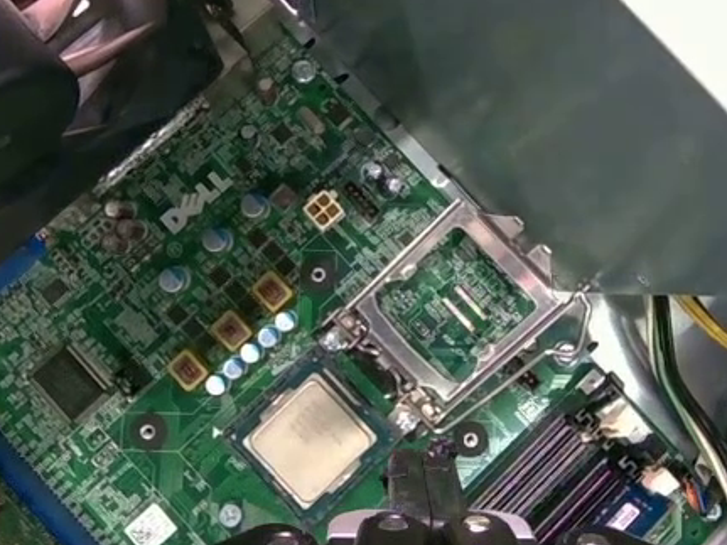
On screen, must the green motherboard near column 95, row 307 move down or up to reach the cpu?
down
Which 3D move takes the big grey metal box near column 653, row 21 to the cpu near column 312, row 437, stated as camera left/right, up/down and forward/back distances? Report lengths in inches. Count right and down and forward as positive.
-2.4, 3.9, 4.8
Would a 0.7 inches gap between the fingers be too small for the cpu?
Yep
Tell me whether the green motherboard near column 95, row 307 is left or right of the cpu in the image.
left
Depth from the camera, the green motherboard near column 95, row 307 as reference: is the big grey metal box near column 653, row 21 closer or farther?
closer
